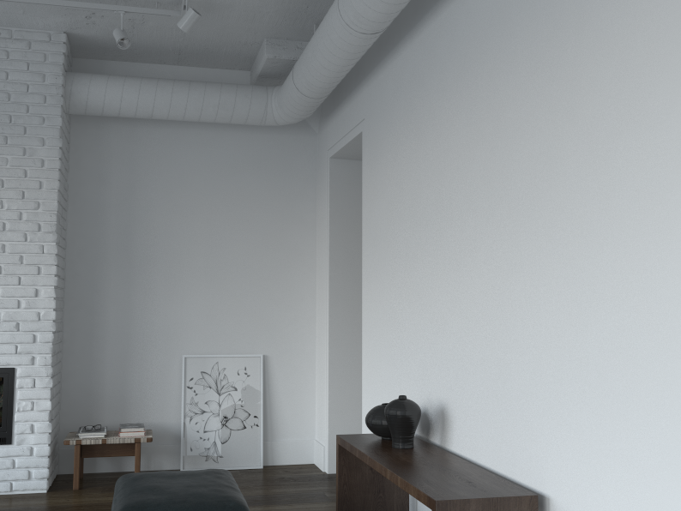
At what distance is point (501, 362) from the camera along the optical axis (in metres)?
3.04

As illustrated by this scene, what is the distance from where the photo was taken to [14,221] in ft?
17.1

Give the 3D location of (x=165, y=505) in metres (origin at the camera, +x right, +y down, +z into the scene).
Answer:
(-0.71, 1.02, 3.10)

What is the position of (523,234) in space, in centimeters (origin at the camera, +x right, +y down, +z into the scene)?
(69, -8, 288)

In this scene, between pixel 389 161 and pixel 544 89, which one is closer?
pixel 544 89

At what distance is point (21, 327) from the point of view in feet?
17.0

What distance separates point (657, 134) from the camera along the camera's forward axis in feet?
7.03

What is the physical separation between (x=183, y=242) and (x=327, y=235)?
116cm

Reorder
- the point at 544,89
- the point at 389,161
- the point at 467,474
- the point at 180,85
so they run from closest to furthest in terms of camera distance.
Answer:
1. the point at 544,89
2. the point at 467,474
3. the point at 389,161
4. the point at 180,85

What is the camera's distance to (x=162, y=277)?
6.01 m

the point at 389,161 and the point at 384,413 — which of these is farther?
the point at 389,161

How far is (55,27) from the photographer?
17.4 feet

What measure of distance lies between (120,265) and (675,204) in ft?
15.4

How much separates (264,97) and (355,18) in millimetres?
2080

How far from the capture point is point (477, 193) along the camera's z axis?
329 centimetres

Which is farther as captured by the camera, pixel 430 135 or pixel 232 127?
pixel 232 127

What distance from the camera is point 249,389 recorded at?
607 centimetres

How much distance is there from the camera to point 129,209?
5.98 meters

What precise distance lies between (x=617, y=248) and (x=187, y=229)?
14.1 feet

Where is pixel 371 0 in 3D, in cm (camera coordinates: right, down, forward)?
(15, -121, 360)

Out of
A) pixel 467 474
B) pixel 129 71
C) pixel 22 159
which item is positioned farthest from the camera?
pixel 129 71

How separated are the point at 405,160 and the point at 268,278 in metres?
2.33

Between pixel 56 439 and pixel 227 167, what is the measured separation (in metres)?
2.45
